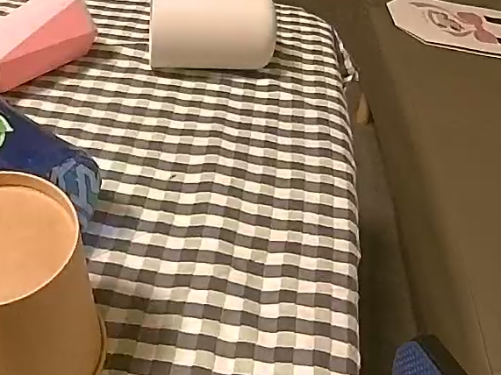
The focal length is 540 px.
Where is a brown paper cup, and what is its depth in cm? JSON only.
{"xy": [3, 301], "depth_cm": 19.0}
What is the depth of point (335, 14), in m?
1.683
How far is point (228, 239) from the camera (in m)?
0.318
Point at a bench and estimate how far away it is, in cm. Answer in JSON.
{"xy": [224, 290], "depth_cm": 29.2}
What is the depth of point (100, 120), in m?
0.400
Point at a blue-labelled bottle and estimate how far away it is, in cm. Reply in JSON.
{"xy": [8, 154], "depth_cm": 27.3}
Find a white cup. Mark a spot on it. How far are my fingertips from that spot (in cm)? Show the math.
Where the fingertips would meet: pixel (175, 326), depth ≈ 12.9 cm
White cup: pixel (210, 28), depth ≈ 41.7 cm
Ahead = object depth − fingertip depth = 41.7 − 12.9 = 28.8 cm
Right of the fingertips ≈ 3.0 cm
Down from the fingertips ≈ -15.4 cm
Distance = √(ahead² + right² + down²) = √(28.8² + 3.0² + (-15.4)²) = 32.8 cm
